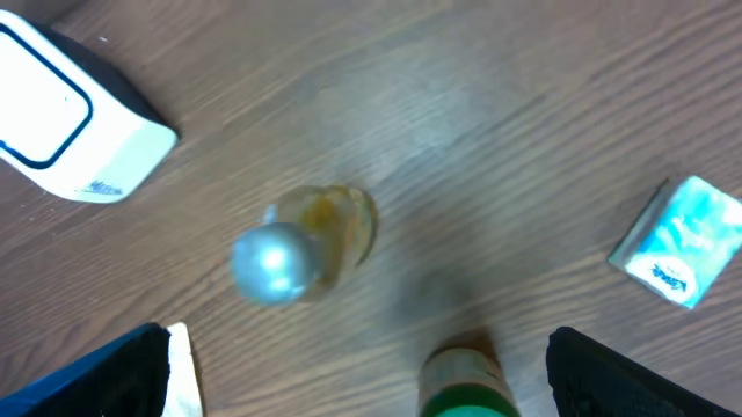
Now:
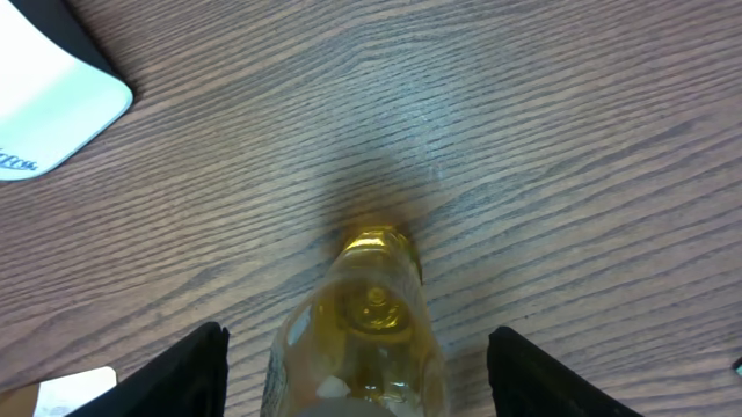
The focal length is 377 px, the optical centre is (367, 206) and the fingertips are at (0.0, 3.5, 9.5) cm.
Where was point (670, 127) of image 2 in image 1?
[531, 99]
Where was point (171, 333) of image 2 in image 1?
[219, 292]
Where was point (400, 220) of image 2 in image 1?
[361, 191]
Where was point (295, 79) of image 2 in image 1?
[278, 109]
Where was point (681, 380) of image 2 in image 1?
[572, 274]
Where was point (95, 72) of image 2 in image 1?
[154, 126]
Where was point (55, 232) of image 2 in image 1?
[138, 234]
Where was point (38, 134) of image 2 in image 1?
[124, 169]
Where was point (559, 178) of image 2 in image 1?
[463, 146]
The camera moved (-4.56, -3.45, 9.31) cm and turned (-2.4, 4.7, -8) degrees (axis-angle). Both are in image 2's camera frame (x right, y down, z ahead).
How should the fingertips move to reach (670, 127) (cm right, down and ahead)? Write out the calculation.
Match in image 1: (531, 99)
Lens distortion: small
With the camera's turn undone = (531, 99) rotated by (2.4, -4.7, 8) degrees = (511, 107)
Parallax in x = 511 − 670 = -159 px
Pixels from centre = 511 − 367 = 144 px
Depth = (focal length × move right − pixels from centre × move ahead) ÷ parallax = (377 × (-4.56) − 144 × 9.31) ÷ (-159) = (-1719.12 − 1340.64) ÷ (-159) = -3059.76 ÷ (-159) = 19.2 cm
Right of the camera ≈ 15.7 cm
Down from the camera ≈ -4.1 cm
From the fingertips = (right, down, depth) − fingertips = (15.7, -4.1, 19.2) − (0.0, 3.5, 9.5) = (15.7, -7.6, 9.7) cm
Between the fingers? no
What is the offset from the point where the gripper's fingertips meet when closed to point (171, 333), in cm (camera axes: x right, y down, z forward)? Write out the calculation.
Match in image 1: (219, 292)
Lens distortion: small
With the camera's turn undone = (219, 292) rotated by (2.4, -4.7, 8) degrees = (174, 254)
Parallax in y = 254 − 333 = -79 px
Pixels from centre = 254 − 206 = 48 px
Depth = (focal length × move down − pixels from centre × move ahead) ÷ parallax = (377 × (-3.45) − 48 × 9.31) ÷ (-79) = (-1300.65 − 446.88) ÷ (-79) = -1747.53 ÷ (-79) = 22.1 cm
Right of the camera ≈ -11.6 cm
Down from the camera ≈ 7.5 cm
From the fingertips = (right, down, depth) − fingertips = (-11.6, 7.5, 22.1) − (0.0, 3.5, 9.5) = (-11.6, 4.0, 12.6) cm
Between the fingers? no
